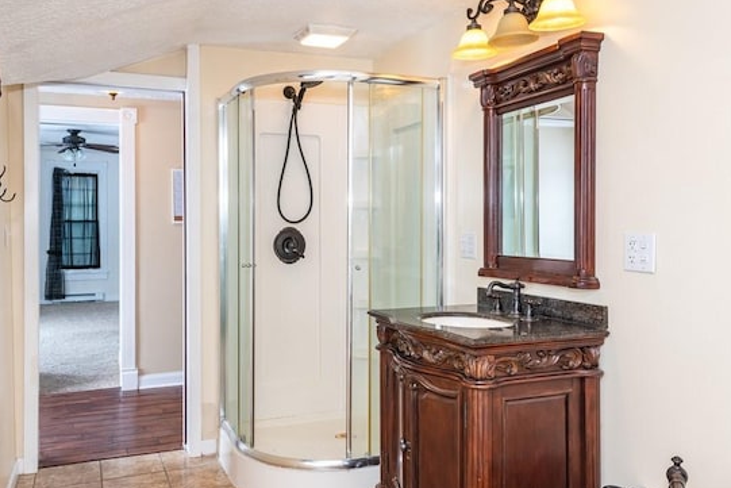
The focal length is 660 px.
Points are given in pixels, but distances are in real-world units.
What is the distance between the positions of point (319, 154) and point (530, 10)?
178cm

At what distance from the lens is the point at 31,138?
3457 mm

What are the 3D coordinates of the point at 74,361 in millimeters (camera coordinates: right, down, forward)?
(-2652, 1074, 6098)

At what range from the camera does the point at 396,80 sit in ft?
10.1

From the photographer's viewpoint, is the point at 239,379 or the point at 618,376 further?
the point at 239,379

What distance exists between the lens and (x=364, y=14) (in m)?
3.03

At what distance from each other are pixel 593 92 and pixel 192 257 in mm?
2336

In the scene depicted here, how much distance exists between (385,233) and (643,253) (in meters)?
1.50

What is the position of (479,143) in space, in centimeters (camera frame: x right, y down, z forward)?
(49, -43, 285)

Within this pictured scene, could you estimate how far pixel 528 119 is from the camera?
2491 millimetres

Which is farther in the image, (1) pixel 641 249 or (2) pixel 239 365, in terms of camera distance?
(2) pixel 239 365

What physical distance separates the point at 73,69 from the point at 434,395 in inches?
85.5

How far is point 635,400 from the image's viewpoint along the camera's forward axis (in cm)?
204

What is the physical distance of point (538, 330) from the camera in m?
2.15

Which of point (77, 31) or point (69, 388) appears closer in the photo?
point (77, 31)

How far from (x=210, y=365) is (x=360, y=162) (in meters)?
1.44

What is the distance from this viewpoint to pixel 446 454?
6.90ft

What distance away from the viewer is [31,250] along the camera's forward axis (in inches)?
137

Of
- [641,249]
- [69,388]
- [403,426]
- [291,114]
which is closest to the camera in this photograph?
[641,249]

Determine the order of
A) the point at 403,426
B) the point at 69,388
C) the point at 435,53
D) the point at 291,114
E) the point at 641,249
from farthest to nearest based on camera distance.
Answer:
the point at 69,388 → the point at 291,114 → the point at 435,53 → the point at 403,426 → the point at 641,249

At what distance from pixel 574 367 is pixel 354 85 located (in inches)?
66.5

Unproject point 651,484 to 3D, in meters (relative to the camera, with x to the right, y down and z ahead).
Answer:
(0.87, 0.73, 1.99)

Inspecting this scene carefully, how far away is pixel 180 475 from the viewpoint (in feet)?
11.2
